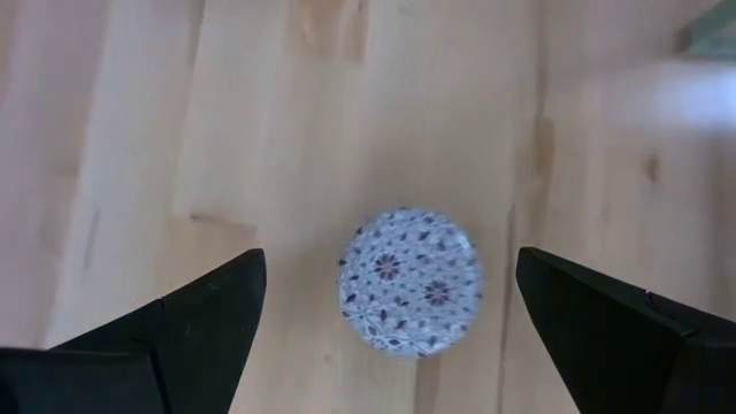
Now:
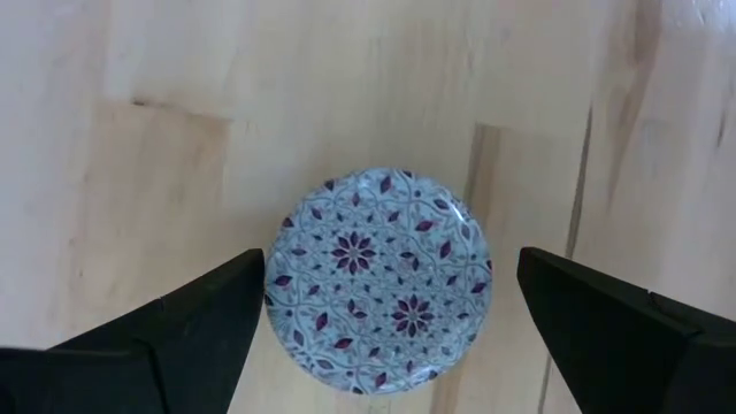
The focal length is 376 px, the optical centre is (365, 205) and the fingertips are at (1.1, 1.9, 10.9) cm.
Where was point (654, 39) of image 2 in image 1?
[550, 156]
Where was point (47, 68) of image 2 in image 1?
[135, 201]
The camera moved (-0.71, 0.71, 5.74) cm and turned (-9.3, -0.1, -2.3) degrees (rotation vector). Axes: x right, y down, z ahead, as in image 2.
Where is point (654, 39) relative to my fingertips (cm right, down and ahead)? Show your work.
In image 1: (550, 156)
Lens distortion: small
With the camera's turn undone = (550, 156) rotated by (9.3, 0.1, 2.3) degrees = (560, 100)
Shift in x = 560 - 654 = -94 px
Pixels from centre = 560 - 365 = 195 px
Depth = (focal length * move right - pixels from centre * move ahead) / shift = (376 * (-0.71) - 195 * 5.74) / (-94) = (-266.96 - 1119.3) / (-94) = -1386.26 / (-94) = 14.7 cm
Right of the camera: about 11.5 cm
Down from the camera: about -6.6 cm
From the fingertips = (right, down, depth) - fingertips = (11.5, -6.6, 14.7) - (1.1, 1.9, 10.9) = (10.4, -8.5, 3.8) cm
Would the fingertips close on that exact spot? no
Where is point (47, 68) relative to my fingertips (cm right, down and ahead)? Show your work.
In image 1: (135, 201)
Lens distortion: small
With the camera's turn undone = (135, 201) rotated by (9.3, 0.1, 2.3) degrees = (134, 130)
Shift in x = 134 - 47 = 87 px
Pixels from centre = 134 - 365 = -231 px
Depth = (focal length * move right - pixels from centre * move ahead) / shift = (376 * (-0.71) - (-231) * 5.74) / 87 = (-266.96 - (-1325.94)) / 87 = 1058.98 / 87 = 12.2 cm
Right of the camera: about -10.5 cm
Down from the camera: about -4.5 cm
From the fingertips = (right, down, depth) - fingertips = (-10.5, -4.5, 12.2) - (1.1, 1.9, 10.9) = (-11.6, -6.4, 1.3) cm
Would the fingertips close on that exact spot? no
